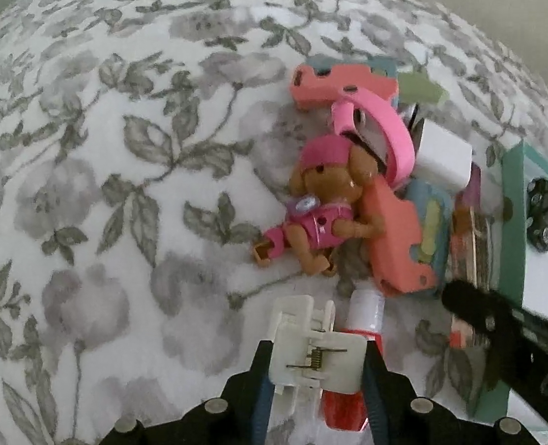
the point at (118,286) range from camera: 0.148 m
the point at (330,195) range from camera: 0.153 m
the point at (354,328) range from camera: 0.138 m
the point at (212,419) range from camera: 0.065 m
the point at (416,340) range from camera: 0.153 m
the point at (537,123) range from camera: 0.246 m
